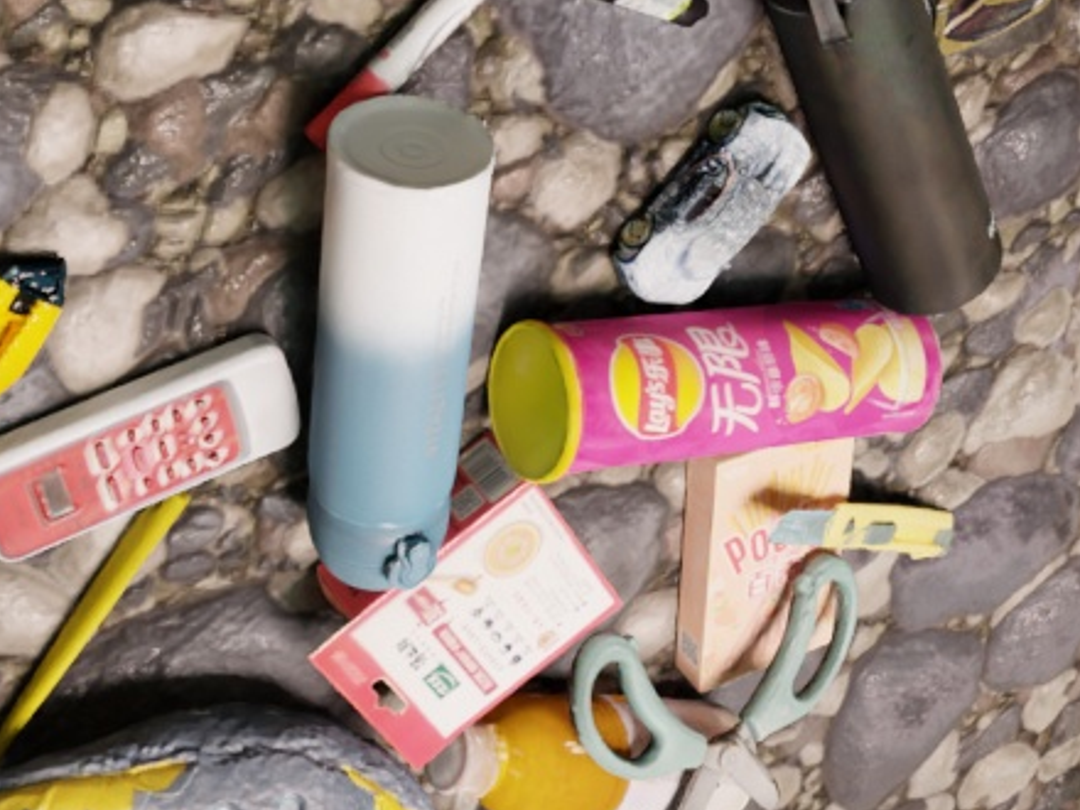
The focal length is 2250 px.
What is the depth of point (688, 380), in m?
1.000
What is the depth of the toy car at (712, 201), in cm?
100.1
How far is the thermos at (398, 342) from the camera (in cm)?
91.4
